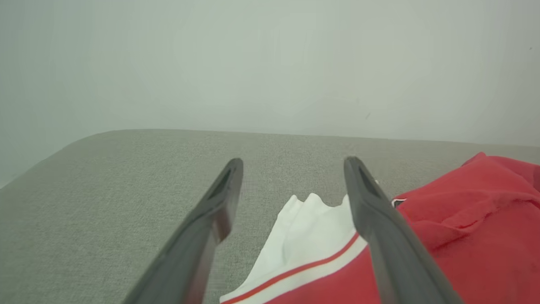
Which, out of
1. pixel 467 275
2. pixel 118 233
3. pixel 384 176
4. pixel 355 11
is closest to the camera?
pixel 467 275

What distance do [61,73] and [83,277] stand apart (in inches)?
22.60

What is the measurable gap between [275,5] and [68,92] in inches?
20.61

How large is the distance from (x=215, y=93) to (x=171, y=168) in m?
0.31

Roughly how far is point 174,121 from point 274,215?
468 mm

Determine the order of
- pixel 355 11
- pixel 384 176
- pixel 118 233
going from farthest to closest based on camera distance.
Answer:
1. pixel 355 11
2. pixel 384 176
3. pixel 118 233

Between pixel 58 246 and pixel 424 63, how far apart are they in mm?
713

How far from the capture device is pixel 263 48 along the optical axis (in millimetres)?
558

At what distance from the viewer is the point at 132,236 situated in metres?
0.24

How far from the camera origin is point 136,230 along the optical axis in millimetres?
246

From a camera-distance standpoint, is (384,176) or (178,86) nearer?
(384,176)

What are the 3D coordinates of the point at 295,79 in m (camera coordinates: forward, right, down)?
(0.586, 0.061, -0.173)

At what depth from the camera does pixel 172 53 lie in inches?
22.29

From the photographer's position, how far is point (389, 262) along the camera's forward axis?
2.39 inches

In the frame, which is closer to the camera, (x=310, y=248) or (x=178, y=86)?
(x=310, y=248)

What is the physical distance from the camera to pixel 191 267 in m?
0.07

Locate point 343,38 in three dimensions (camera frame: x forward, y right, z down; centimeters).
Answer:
(54.3, 16.4, -25.4)

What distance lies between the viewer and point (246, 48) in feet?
1.83

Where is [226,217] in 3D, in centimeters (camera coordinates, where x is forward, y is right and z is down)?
(8.6, -1.5, 2.2)

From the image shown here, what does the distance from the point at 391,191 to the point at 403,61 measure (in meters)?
0.40

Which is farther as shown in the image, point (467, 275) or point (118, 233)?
point (118, 233)

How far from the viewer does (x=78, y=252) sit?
226 millimetres

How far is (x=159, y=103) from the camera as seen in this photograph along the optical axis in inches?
24.24
